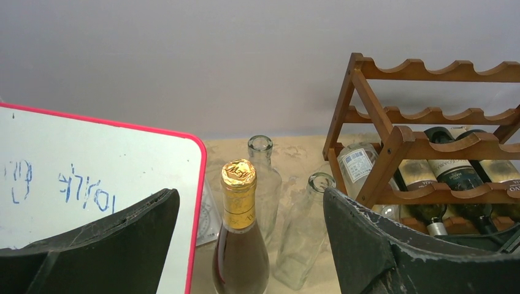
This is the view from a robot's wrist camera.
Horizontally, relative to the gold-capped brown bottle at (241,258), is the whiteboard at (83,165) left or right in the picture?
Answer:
left
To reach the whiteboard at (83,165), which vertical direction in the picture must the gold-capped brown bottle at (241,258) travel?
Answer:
up
